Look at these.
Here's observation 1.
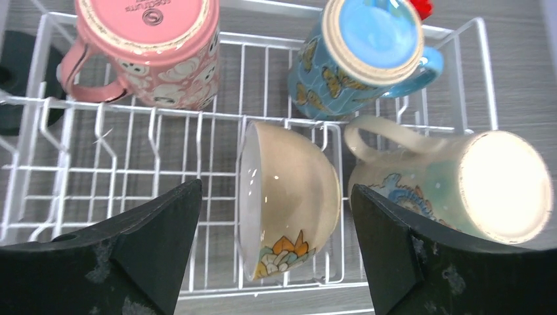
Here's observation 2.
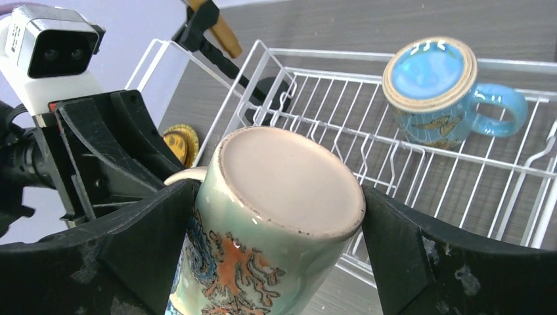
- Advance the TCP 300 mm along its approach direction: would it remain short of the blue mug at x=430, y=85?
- No
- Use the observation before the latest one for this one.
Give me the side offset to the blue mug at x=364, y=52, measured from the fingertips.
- 63 mm right
